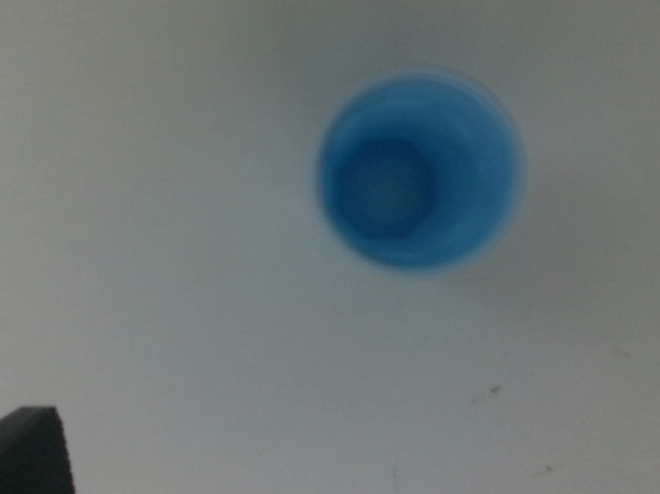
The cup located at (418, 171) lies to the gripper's right.
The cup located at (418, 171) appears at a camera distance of 0.328 metres.
